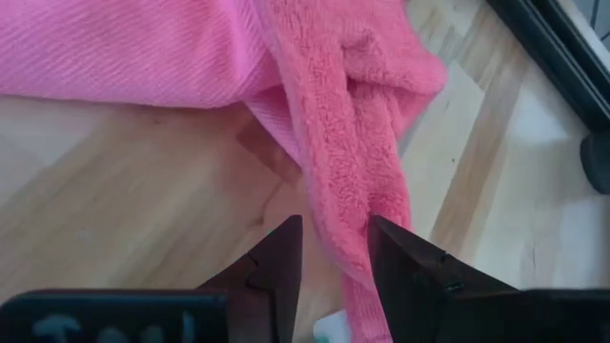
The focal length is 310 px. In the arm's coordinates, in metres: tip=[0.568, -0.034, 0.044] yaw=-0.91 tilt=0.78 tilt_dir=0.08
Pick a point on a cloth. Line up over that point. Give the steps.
Cloth: at (357, 191)
Going straight down, the gripper lands at: (320, 228)
Gap right in the image ≈ 0.021 m
Gap up in the image ≈ 0.018 m
Image right, in the arm's axes = (cos(yaw), sin(yaw)) = (cos(-0.91), sin(-0.91)) = (0.614, -0.790)
Image up, in the arm's axes = (-sin(yaw), cos(yaw)) = (0.790, 0.614)
Move = gap right * image right + gap up * image up = 0.021 * (0.614, -0.790) + 0.018 * (0.790, 0.614) = (0.027, -0.006) m
New position = tip + move = (0.568, -0.034) + (0.027, -0.006) = (0.595, -0.040) m
Length of the move = sqrt(0.027^2 + (-0.006)^2) = 0.028 m
Lined up to begin with (within 0.02 m)? 0.028 >= 0.02, so no
